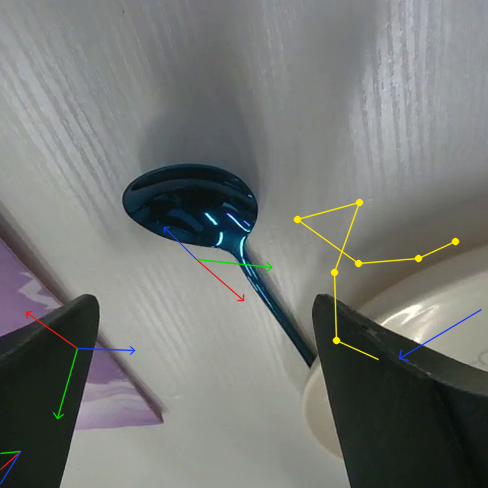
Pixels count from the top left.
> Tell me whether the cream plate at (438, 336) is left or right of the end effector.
Right
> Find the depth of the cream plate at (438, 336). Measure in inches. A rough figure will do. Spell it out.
Seven inches
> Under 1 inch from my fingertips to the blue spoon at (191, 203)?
No
